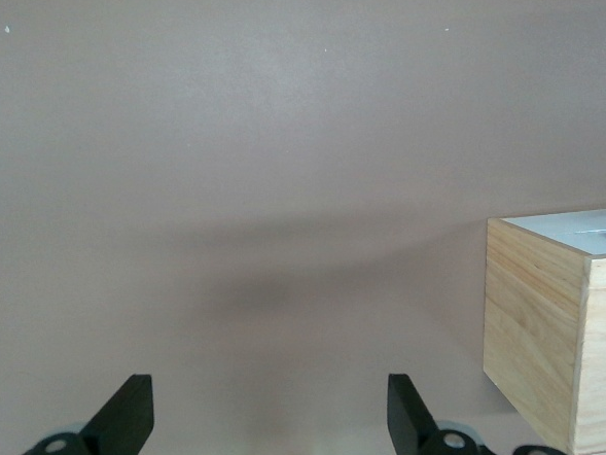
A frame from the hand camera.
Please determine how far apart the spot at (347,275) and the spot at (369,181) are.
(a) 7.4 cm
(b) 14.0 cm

b

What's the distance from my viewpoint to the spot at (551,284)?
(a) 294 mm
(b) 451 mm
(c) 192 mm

b

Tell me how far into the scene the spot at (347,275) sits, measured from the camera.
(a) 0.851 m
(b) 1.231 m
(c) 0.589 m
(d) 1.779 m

c

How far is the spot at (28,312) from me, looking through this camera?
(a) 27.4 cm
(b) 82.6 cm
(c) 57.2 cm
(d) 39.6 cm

c

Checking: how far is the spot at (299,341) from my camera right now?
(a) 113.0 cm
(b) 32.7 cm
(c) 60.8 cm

c

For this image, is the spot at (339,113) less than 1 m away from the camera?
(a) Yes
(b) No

a

